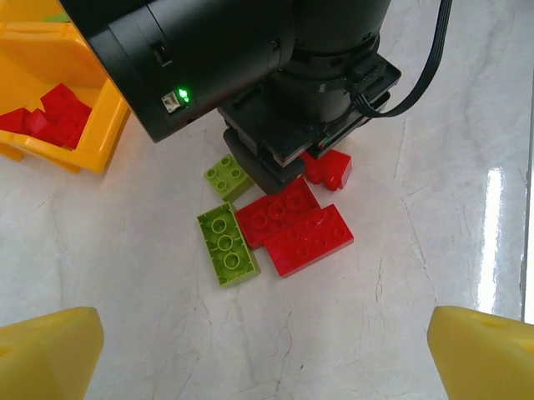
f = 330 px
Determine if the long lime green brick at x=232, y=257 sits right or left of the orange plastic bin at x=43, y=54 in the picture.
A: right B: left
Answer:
A: right
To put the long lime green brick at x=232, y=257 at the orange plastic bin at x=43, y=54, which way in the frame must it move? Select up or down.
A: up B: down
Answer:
A: up
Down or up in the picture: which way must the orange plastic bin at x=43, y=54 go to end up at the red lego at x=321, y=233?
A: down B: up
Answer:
A: down
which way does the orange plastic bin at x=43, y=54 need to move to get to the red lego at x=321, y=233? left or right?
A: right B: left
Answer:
A: right
